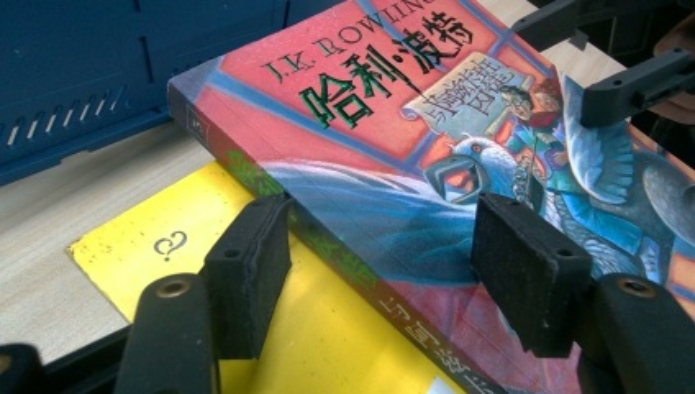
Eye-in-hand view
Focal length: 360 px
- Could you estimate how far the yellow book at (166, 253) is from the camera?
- about 8.9 cm
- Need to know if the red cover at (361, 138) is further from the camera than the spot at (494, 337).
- yes
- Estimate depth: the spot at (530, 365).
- about 8.5 cm
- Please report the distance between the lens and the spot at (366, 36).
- about 14.6 cm
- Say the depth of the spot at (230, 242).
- about 7.1 cm
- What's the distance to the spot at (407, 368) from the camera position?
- about 8.8 cm
